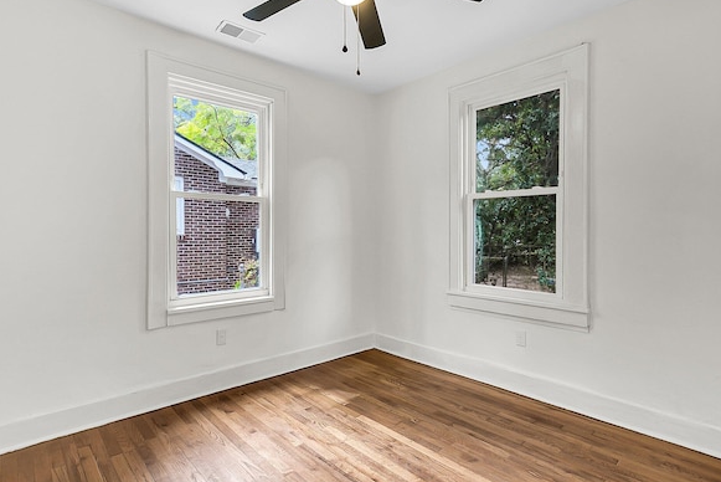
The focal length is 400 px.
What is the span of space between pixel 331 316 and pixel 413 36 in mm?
2486

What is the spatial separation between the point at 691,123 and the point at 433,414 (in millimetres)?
2316

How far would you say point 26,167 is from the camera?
7.37 feet

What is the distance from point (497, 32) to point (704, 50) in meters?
1.20

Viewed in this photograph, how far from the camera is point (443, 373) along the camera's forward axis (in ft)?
11.4

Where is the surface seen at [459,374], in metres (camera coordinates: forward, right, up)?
(3.44, 0.83, -1.12)

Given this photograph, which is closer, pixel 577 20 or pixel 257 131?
pixel 577 20

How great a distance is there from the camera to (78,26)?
240 cm

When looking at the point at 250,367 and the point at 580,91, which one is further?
the point at 250,367

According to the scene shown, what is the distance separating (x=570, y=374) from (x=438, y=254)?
1365 millimetres

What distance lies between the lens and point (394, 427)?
252 centimetres

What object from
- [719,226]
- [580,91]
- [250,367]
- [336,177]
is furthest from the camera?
[336,177]

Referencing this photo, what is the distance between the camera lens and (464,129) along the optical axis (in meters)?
3.46

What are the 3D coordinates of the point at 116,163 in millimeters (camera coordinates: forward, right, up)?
(2564, -1571, 498)

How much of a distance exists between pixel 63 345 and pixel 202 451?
1.05 metres

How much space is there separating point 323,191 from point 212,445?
7.33 feet

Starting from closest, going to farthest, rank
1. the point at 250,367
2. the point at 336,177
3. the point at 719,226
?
the point at 719,226 < the point at 250,367 < the point at 336,177

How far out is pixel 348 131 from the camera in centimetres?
397

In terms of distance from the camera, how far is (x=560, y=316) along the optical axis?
9.27 feet

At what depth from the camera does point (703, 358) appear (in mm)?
2296

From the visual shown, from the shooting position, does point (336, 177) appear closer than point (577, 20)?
No

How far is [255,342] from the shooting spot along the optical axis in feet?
10.8

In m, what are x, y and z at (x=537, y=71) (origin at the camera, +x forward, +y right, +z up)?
(2.92, 1.28, 1.23)
